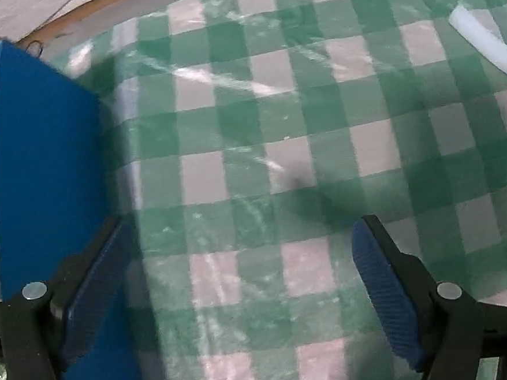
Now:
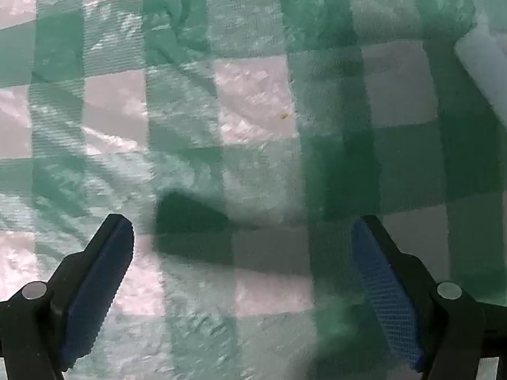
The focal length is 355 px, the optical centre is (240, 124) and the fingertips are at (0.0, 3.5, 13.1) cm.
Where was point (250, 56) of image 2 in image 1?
[345, 37]
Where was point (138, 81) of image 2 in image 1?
[284, 55]
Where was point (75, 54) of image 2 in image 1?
[240, 44]
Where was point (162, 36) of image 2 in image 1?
[294, 31]
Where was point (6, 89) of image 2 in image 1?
[190, 67]
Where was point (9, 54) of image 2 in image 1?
[186, 49]
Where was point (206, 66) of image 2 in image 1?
[323, 44]
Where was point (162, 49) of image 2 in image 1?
[296, 37]
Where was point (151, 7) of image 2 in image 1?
[284, 16]
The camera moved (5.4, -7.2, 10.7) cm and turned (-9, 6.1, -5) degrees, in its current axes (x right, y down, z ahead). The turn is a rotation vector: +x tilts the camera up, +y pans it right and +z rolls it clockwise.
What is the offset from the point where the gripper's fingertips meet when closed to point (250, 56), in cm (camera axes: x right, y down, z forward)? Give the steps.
Same point in image 1: (345, 37)
Lens distortion: too large to triangulate
Depth by eye ≈ 14.0 cm
Right of the camera = (x - centre x) * depth / focal length = (250 - 240) * 14.0 / 355 = 0.4 cm
Down from the camera = (y - centre y) * depth / focal length = (56 - 124) * 14.0 / 355 = -2.7 cm
From the fingertips = (right, down, depth) - fingertips = (0.4, -2.7, 14.0) - (0.0, 3.5, 13.1) = (0.4, -6.2, 0.9) cm
Is that point where the fingertips would close? no
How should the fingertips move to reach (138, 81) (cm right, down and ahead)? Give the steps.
Same point in image 1: (284, 55)
Lens distortion: small
With the camera's turn undone = (284, 55) rotated by (9, -6.1, 5) degrees = (256, -2)
Parallax in x = 256 - 138 = 118 px
Pixels from centre = 256 - 240 = 16 px
Depth = (focal length * move right - pixels from centre * move ahead) / parallax = (355 * 5.4 - 16 * 10.7) / 118 = (1917 - 171.2) / 118 = 1745.8 / 118 = 14.8 cm
Right of the camera ≈ -4.4 cm
Down from the camera ≈ -1.9 cm
From the fingertips = (right, down, depth) - fingertips = (-4.4, -1.9, 14.8) - (0.0, 3.5, 13.1) = (-4.4, -5.4, 1.7) cm
Is that point where the fingertips would close? no
